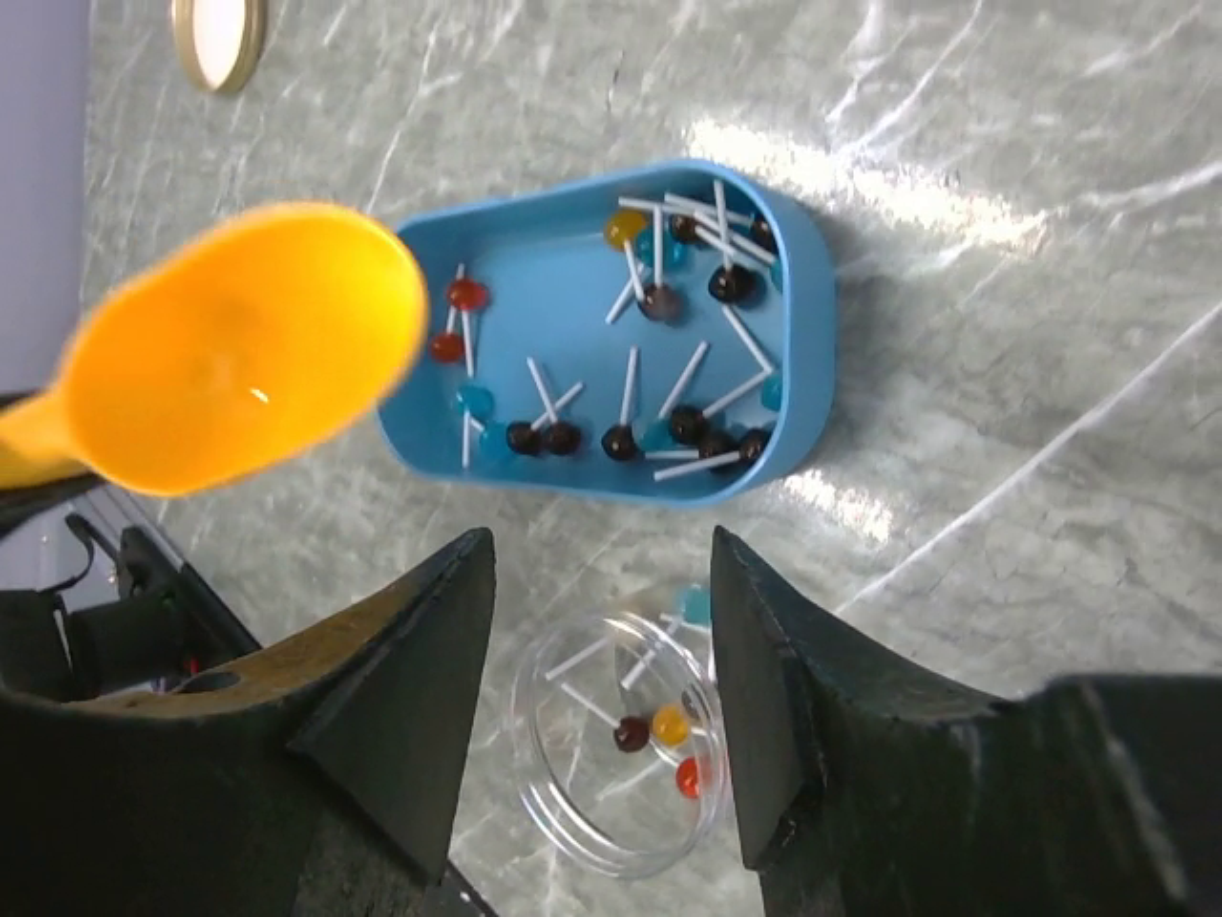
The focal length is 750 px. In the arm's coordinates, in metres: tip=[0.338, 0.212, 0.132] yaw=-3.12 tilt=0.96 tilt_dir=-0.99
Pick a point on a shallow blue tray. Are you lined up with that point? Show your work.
Shallow blue tray: pixel (537, 249)
Spot straight below the gripper: (837, 479)
Error right in the picture ≈ -0.122 m
Error up in the picture ≈ 0.084 m
Picture right, in the arm's axes = (cos(yaw), sin(yaw)) = (cos(-3.12), sin(-3.12)) = (-1.000, -0.022)
Picture up, in the arm's axes = (-sin(yaw), cos(yaw)) = (0.022, -1.000)
Move = error right × picture right + error up × picture up = -0.122 × (-1.000, -0.022) + 0.084 × (0.022, -1.000) = (0.124, -0.081) m
Target = tip + move = (0.338, 0.212) + (0.124, -0.081) = (0.462, 0.131) m
Distance to move = √(0.124² + (-0.081)²) = 0.148 m
Lined up (within 0.02 m)? 0.148 ≥ 0.02, so no
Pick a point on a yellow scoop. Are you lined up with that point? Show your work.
Yellow scoop: pixel (260, 339)
Spot straight below the gripper: (837, 479)
Error right in the picture ≈ -0.110 m
Error up in the picture ≈ 0.044 m
Picture right, in the arm's axes = (cos(yaw), sin(yaw)) = (cos(-3.12), sin(-3.12)) = (-1.000, -0.022)
Picture up, in the arm's axes = (-sin(yaw), cos(yaw)) = (0.022, -1.000)
Move = error right × picture right + error up × picture up = -0.110 × (-1.000, -0.022) + 0.044 × (0.022, -1.000) = (0.111, -0.042) m
Target = tip + move = (0.338, 0.212) + (0.111, -0.042) = (0.449, 0.170) m
Distance to move = √(0.111² + (-0.042)²) = 0.119 m
Lined up (within 0.02 m)? 0.119 ≥ 0.02, so no
